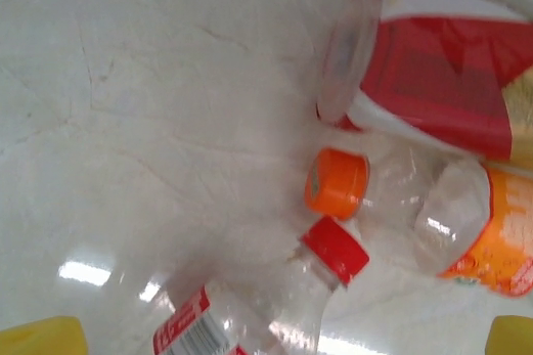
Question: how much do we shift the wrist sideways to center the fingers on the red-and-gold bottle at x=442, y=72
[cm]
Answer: 5.7 centimetres to the right.

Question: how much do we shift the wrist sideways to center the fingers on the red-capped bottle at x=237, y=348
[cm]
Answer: 1.8 centimetres to the left.

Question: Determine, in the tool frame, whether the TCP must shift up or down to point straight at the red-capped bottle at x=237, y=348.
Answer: Down.

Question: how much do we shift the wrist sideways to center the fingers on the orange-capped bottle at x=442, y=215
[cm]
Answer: 7.0 centimetres to the right.

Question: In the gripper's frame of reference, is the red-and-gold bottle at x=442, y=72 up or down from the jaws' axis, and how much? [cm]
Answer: 4.6 centimetres up.

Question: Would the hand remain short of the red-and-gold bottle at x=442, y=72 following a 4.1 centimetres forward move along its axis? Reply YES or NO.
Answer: YES.

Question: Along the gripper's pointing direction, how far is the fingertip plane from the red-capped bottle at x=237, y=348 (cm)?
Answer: 4.2 centimetres.

